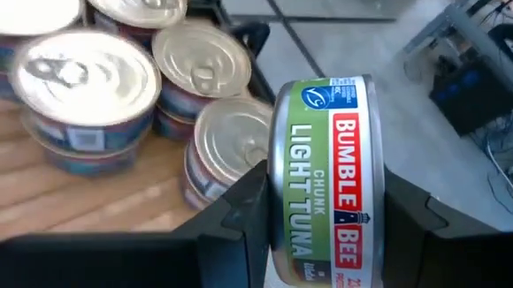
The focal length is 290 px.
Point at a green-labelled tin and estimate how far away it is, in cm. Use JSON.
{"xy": [325, 143], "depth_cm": 8.2}
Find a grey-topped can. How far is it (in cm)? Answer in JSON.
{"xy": [85, 79], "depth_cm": 18.8}
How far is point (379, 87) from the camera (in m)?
2.092
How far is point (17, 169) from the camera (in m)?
0.218
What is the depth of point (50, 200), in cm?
21.8
